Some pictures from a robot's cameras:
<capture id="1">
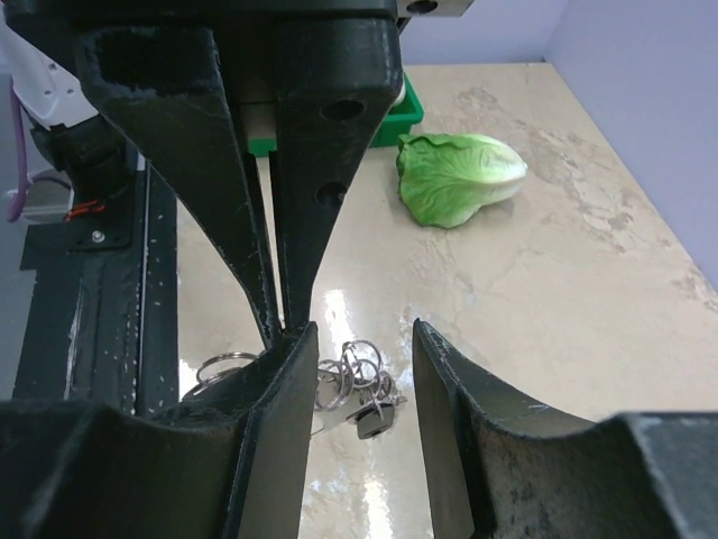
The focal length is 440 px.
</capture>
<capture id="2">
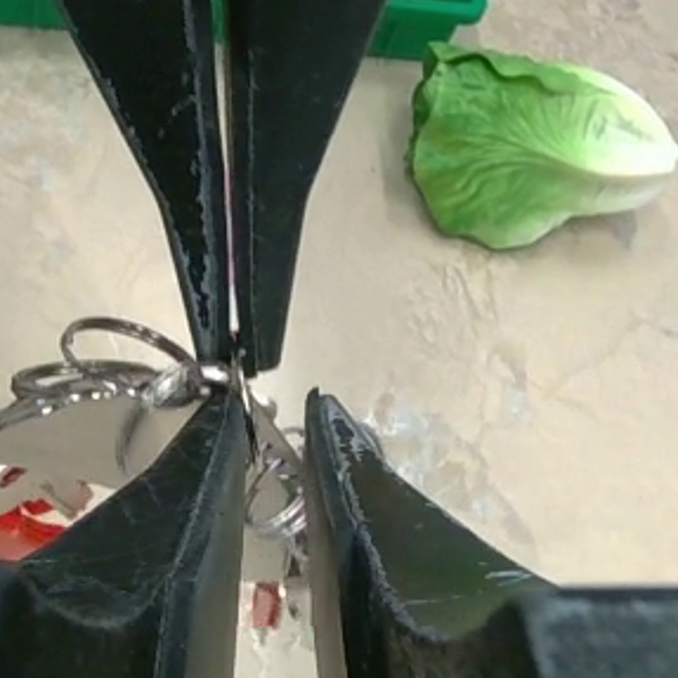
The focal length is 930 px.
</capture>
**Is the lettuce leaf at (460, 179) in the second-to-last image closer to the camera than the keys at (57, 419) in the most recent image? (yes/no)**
No.

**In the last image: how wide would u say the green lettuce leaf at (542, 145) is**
11.6 cm.

